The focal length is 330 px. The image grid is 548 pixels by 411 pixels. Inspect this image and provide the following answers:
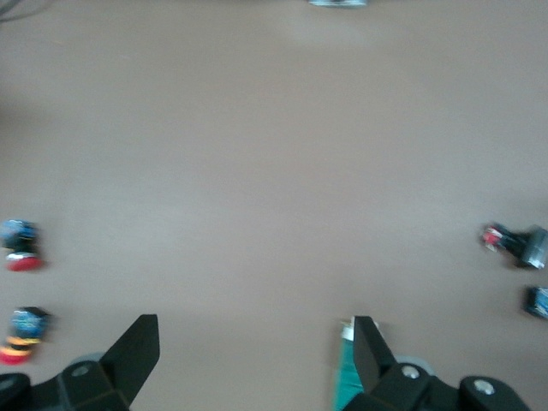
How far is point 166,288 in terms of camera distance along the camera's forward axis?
0.487 m

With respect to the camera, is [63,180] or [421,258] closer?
[421,258]

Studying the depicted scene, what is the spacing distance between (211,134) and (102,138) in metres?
0.189

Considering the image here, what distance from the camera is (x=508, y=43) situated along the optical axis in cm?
48.8

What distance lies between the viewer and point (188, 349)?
466 millimetres

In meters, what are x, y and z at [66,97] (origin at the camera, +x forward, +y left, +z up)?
(0.577, 0.369, 0.196)

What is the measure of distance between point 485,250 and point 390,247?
123mm

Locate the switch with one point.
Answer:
[346, 381]

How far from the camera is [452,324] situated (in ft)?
1.402

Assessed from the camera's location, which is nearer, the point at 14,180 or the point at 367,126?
the point at 367,126

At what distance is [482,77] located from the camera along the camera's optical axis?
483 mm

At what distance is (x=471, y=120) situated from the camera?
1.554 feet

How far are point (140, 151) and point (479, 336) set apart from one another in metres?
0.555

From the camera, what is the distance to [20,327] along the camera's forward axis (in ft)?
1.559

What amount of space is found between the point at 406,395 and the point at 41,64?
754 mm

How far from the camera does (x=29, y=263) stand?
1.664 feet

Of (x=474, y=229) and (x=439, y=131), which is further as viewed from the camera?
(x=439, y=131)

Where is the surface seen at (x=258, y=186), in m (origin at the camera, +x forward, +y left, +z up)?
(0.498, 0.028, 0.034)
